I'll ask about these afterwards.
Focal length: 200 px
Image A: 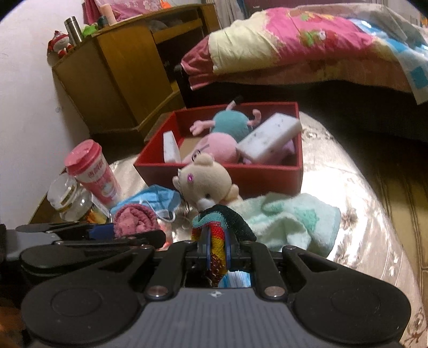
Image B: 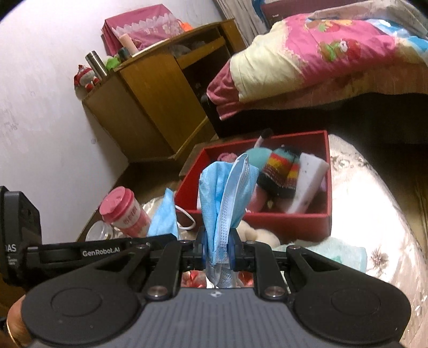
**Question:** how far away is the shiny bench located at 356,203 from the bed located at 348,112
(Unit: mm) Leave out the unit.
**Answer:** 274

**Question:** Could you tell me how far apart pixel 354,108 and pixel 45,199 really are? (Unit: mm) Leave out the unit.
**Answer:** 1322

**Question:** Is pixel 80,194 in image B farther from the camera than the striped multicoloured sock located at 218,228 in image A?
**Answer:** Yes.

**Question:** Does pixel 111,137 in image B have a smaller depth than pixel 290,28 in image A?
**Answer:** No.

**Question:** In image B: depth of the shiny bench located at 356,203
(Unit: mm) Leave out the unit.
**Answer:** 267

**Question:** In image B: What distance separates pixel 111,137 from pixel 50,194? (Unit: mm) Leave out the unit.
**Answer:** 504

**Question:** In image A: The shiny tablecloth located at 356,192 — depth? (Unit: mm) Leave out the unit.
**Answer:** 266

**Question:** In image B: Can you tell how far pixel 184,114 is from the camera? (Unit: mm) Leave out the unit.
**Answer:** 969

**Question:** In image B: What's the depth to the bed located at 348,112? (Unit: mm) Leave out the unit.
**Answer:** 399

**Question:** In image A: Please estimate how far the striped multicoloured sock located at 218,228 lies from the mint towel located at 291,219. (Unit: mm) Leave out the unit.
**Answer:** 127

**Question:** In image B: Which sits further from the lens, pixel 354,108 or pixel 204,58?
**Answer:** pixel 204,58

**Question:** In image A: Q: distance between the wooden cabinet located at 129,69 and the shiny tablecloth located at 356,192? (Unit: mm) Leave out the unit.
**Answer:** 929

